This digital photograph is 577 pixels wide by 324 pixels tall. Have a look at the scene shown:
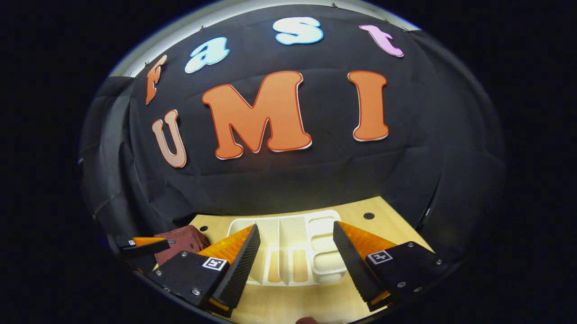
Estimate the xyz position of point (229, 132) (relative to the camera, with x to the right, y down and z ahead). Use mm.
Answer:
(-210, -128, 467)

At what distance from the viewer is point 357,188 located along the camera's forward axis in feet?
1.842

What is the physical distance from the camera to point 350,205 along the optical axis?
62.8cm

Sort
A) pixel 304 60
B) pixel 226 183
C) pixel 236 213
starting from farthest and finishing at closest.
pixel 236 213
pixel 226 183
pixel 304 60

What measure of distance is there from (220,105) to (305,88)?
0.293 meters

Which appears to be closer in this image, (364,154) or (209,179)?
(364,154)

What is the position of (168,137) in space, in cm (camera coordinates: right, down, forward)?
(-57.3, -15.1, 49.6)

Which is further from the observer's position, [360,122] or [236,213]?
[236,213]

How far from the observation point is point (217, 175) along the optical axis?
0.562m

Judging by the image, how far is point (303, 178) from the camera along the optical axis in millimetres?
540

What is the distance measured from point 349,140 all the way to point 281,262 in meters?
0.524

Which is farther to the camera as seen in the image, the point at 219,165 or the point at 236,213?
the point at 236,213

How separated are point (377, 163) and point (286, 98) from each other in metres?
0.426

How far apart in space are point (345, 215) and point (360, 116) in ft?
1.520

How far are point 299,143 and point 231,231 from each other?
1.295 ft

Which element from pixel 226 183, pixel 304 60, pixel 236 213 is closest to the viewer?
pixel 304 60

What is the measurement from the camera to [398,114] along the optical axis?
0.395 meters

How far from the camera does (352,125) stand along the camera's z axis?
0.431 meters

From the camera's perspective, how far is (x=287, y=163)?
1.674ft

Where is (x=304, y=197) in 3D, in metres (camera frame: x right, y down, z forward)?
(0.062, 0.153, 0.593)

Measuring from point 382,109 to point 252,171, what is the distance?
1.788 feet

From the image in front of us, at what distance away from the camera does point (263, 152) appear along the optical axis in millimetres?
496

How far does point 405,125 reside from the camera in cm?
40.8
